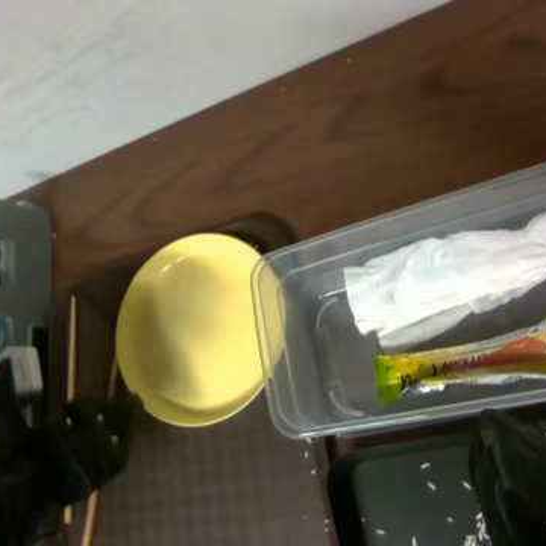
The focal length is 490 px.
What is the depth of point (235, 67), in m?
0.518
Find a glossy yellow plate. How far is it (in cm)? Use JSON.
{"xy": [187, 346], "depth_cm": 49.3}
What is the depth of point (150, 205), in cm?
57.0
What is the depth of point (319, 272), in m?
0.394
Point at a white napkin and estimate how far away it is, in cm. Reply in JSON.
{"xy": [443, 279], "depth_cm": 37.0}
